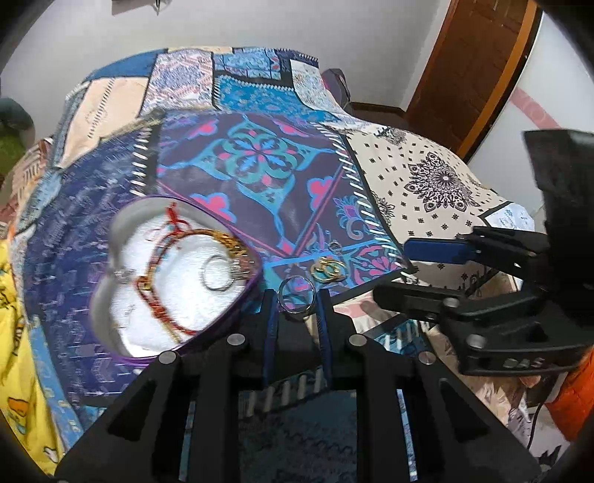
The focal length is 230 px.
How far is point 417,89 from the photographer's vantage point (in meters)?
1.52

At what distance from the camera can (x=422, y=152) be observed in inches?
10.39

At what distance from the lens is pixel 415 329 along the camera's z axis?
0.462ft

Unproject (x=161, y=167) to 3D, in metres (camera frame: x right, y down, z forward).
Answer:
(-0.119, -0.063, 0.166)

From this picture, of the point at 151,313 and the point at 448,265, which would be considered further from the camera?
the point at 448,265

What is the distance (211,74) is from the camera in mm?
425

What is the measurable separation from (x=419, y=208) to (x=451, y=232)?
0.156 feet

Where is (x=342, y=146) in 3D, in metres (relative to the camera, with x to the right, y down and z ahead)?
(0.049, -0.102, 0.235)

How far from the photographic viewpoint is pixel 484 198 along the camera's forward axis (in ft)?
0.71

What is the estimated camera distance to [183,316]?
10.1cm

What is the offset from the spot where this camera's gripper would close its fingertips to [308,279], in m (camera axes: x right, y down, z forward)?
(0.007, -0.007, 0.028)

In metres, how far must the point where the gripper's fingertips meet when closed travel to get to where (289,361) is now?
0.04

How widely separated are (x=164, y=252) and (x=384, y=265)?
160 mm

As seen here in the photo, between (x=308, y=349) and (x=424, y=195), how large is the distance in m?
0.21

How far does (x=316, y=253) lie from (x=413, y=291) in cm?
8.3

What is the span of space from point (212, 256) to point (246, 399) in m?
0.08

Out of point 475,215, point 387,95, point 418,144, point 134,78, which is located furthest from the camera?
point 387,95

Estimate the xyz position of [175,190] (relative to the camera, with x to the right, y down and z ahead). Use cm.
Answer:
(-10.0, -4.0, 16.3)

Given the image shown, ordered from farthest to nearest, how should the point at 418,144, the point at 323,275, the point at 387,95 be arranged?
the point at 387,95
the point at 418,144
the point at 323,275

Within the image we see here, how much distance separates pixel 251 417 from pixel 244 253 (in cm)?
9.1

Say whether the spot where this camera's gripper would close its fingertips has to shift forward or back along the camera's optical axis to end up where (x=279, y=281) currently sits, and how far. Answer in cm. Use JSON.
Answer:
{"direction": "forward", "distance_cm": 2.2}

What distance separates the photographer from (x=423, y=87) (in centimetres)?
145.0

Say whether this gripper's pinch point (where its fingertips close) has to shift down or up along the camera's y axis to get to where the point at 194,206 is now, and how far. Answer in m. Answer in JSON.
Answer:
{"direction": "up", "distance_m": 0.055}

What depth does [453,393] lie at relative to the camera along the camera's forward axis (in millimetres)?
46

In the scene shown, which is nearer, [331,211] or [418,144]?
[331,211]

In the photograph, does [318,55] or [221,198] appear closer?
[221,198]

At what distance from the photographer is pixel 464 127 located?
122.7cm
